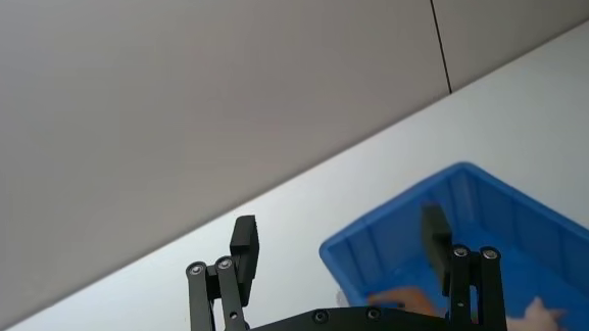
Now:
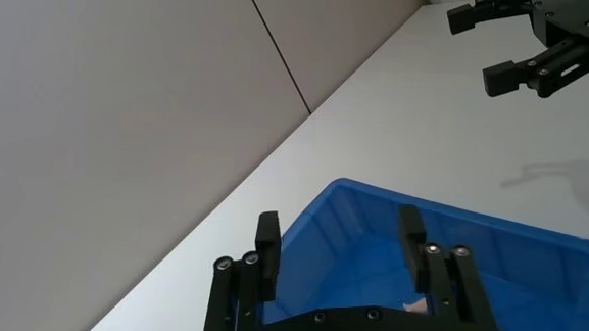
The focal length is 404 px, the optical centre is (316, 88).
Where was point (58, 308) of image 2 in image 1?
[204, 189]
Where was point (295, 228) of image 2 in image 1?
[410, 191]
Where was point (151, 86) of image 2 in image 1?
[312, 29]
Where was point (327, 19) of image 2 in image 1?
[495, 1]
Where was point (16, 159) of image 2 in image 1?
[200, 65]
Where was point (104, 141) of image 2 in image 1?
[264, 68]
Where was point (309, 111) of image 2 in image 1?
[450, 90]
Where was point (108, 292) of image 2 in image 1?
[239, 191]
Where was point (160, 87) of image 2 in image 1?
[319, 32]
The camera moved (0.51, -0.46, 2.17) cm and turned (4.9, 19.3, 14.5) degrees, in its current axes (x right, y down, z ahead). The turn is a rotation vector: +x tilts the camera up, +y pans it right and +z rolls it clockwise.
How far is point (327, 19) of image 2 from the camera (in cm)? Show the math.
Match in image 1: (495, 1)
Lens distortion: small
Without the rotation = (495, 1) rotated by (-4.9, -19.3, -14.5) degrees = (328, 20)
Shift in x = 328 - 327 = 1 px, too small to triangulate
Depth by eye ≈ 72.6 cm
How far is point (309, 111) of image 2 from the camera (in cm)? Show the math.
Match in image 1: (450, 90)
Lens distortion: small
Without the rotation = (450, 90) rotated by (-4.9, -19.3, -14.5) degrees = (311, 108)
Shift in y = 108 - 111 = -3 px, too small to triangulate
Depth by eye ≈ 70.5 cm
